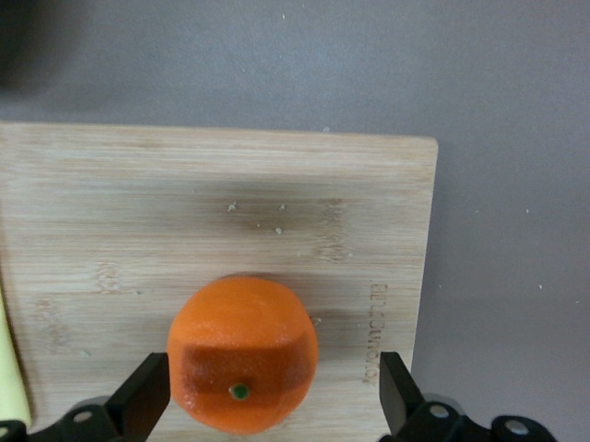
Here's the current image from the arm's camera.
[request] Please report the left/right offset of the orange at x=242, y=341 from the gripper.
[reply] Estimate: 13 mm left.
